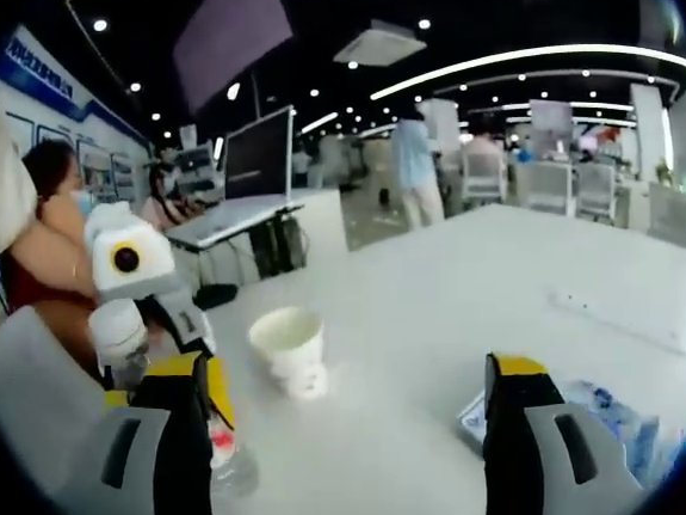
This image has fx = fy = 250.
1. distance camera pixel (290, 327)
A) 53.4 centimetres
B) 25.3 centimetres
B
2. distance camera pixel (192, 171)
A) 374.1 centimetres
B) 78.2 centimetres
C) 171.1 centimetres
A
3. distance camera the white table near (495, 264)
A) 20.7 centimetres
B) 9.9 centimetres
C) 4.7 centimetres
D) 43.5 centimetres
D
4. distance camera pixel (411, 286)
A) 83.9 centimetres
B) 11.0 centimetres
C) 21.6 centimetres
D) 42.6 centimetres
D
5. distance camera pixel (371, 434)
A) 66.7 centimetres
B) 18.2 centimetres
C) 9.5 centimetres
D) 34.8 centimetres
B
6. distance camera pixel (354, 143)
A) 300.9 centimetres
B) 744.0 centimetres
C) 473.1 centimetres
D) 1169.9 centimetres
C
